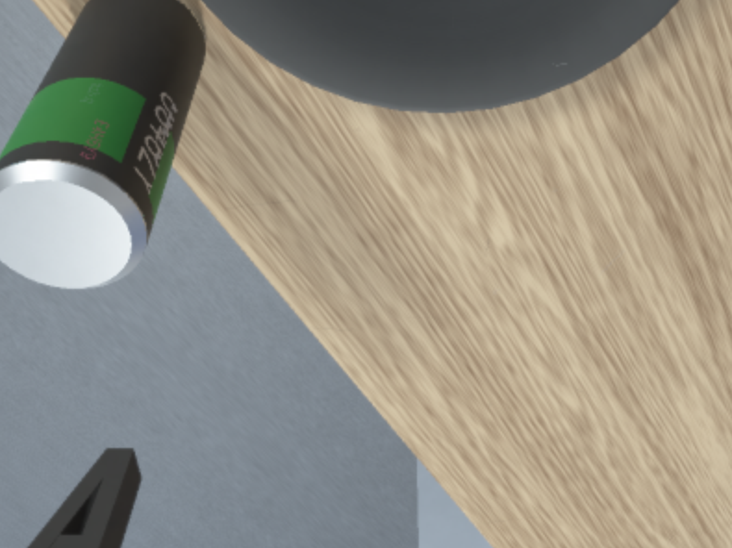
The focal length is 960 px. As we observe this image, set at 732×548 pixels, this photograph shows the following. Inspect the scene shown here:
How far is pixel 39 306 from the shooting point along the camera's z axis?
72.20 inches

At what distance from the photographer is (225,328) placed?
73.42 inches

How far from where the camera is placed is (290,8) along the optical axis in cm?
39.0

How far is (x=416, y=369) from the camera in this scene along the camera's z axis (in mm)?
552

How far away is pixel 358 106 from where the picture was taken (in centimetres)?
43.5

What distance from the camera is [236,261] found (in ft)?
5.75

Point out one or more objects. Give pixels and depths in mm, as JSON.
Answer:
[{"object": "can", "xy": [95, 143], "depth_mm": 312}]

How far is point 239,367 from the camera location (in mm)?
1937
